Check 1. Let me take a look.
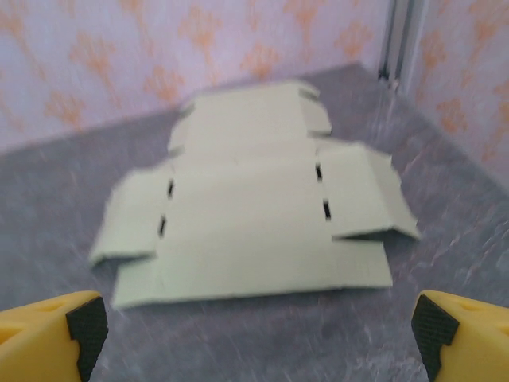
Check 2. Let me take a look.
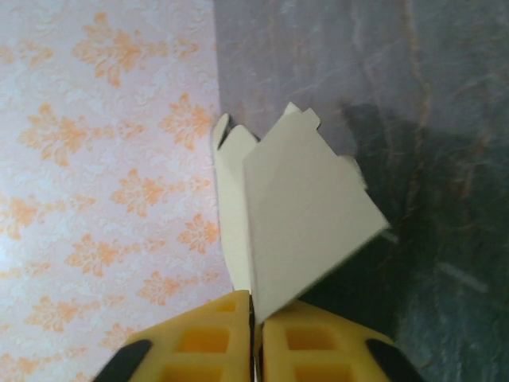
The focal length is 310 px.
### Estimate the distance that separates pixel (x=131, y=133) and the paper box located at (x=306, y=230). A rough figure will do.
0.27 m

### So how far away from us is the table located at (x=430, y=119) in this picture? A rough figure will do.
0.09 m

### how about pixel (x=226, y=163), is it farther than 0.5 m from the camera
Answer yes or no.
No

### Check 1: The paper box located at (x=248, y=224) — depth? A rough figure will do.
0.27 m

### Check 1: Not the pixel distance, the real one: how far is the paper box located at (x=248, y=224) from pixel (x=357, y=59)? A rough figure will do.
0.36 m

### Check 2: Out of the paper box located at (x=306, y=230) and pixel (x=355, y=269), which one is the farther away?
Pixel (x=355, y=269)

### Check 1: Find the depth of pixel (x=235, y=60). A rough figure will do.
0.44 m

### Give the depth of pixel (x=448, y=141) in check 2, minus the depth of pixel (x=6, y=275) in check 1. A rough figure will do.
-0.21 m

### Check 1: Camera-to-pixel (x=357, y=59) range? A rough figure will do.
0.48 m

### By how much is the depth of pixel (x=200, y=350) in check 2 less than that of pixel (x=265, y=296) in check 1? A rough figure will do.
0.17 m

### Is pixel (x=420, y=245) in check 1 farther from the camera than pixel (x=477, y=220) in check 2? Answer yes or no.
Yes

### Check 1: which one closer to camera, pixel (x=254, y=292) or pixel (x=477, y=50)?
Pixel (x=254, y=292)

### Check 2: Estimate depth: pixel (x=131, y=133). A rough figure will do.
0.31 m

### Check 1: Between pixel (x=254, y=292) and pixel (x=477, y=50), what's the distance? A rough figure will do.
0.35 m

